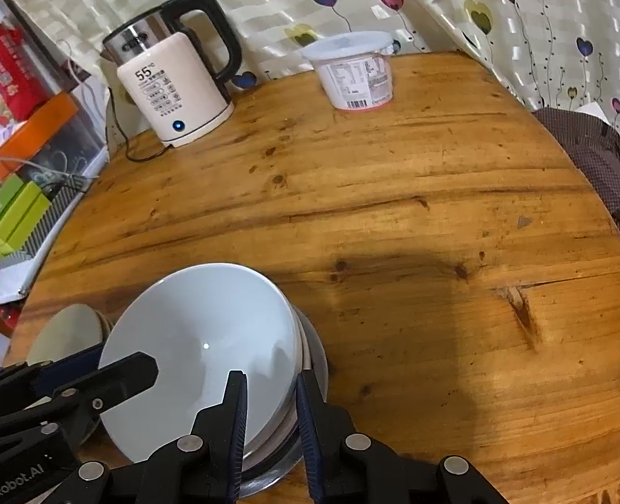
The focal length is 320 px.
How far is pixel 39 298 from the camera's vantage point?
36.5cm

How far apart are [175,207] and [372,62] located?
0.975ft

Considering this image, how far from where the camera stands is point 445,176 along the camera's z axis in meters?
0.28

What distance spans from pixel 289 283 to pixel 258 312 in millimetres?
83

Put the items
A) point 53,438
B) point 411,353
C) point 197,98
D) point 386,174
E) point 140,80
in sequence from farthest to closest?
point 197,98
point 140,80
point 386,174
point 411,353
point 53,438

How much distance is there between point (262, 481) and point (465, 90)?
0.48 meters

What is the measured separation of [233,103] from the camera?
21.68 inches

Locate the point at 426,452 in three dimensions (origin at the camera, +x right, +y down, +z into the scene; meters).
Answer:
(0.069, 0.106, 0.144)

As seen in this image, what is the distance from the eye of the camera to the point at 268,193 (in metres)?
0.33

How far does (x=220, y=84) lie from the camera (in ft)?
1.58

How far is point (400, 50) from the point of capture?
0.55m

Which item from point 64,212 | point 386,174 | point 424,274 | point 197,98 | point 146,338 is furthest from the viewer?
point 64,212

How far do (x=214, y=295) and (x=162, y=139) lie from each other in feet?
1.45

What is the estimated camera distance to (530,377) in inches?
5.96

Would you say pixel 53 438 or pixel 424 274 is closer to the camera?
pixel 53 438

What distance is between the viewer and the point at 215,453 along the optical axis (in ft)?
0.22

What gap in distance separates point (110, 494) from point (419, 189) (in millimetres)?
288

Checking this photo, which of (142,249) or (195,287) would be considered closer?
(195,287)

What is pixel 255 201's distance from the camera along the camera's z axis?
32.6 centimetres

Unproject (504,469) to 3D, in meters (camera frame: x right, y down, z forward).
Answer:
(0.113, 0.111, 0.124)

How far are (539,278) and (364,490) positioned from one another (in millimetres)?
203

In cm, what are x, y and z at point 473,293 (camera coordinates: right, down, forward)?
(11.1, 2.4, 19.8)

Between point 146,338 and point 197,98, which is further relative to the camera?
point 197,98
